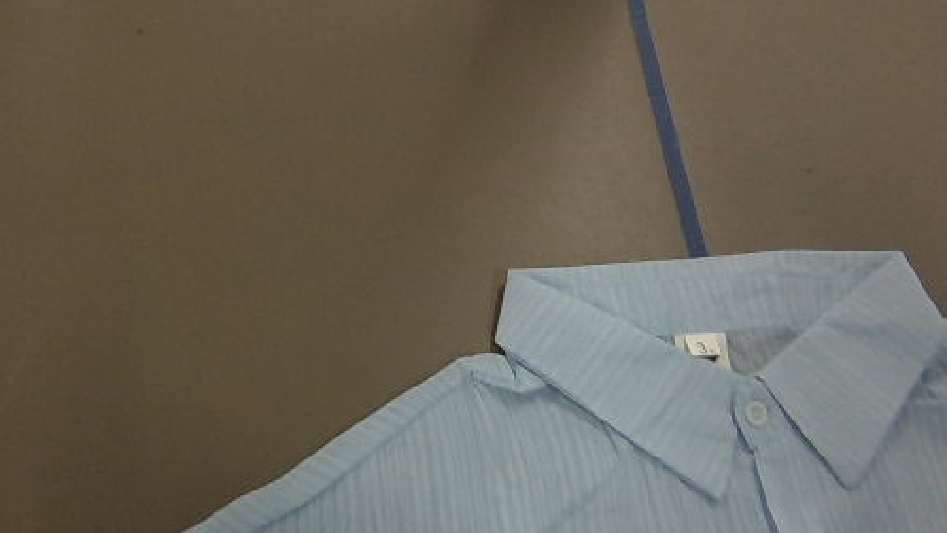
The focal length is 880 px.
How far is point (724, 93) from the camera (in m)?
0.494
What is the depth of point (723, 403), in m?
0.416
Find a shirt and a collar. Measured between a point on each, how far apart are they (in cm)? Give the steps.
Shirt: at (592, 499), depth ≈ 39.0 cm
Collar: at (588, 329), depth ≈ 42.5 cm
Difference across the image ≈ 7.6 cm
Depth difference = 42.5 - 39.0 = 3.5 cm
Straight-line distance = sqrt(difference across the image^2 + depth difference^2) = sqrt(7.6^2 + 3.5^2) = 8.4 cm
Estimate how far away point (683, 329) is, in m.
0.430
